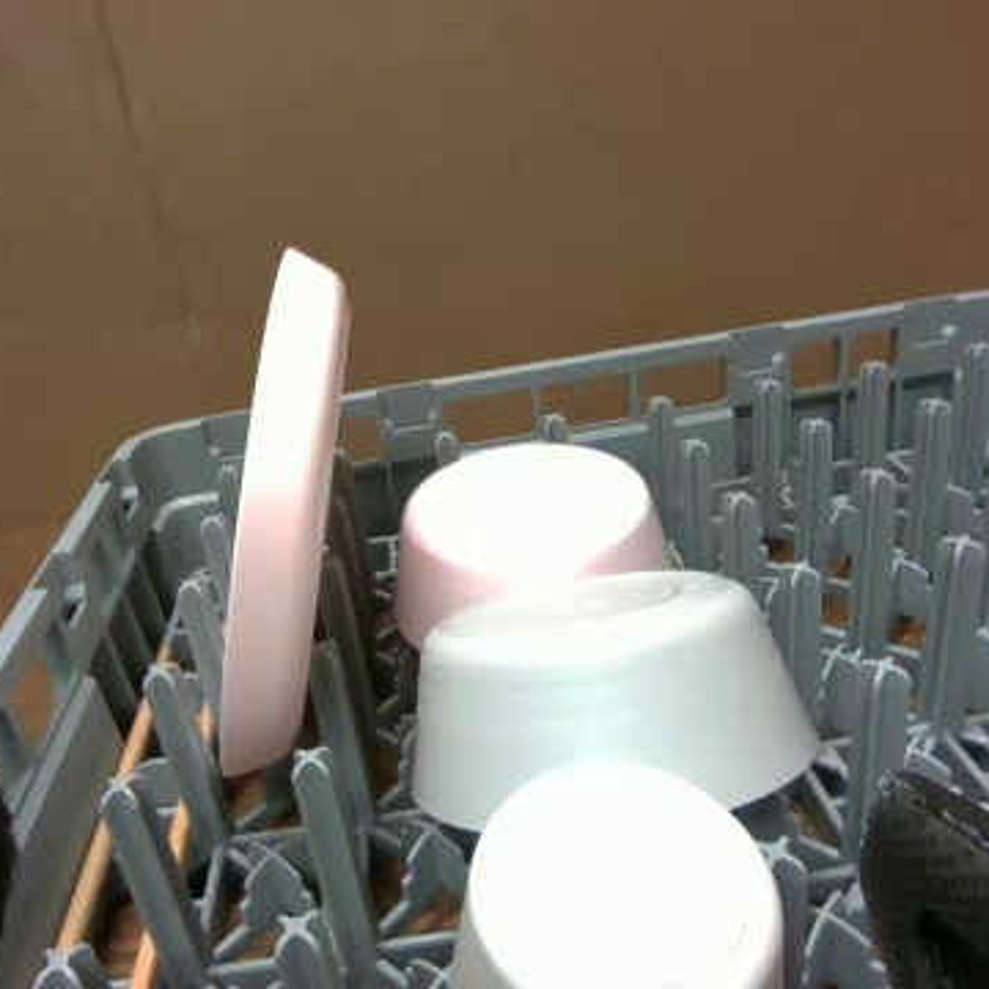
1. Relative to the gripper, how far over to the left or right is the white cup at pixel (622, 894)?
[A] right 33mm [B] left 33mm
[A]
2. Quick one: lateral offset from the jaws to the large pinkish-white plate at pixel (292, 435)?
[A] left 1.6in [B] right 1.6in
[A]
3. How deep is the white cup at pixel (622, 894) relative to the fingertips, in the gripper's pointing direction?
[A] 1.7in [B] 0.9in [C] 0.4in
[A]
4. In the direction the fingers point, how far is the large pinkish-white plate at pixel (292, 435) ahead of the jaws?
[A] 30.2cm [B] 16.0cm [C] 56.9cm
[B]
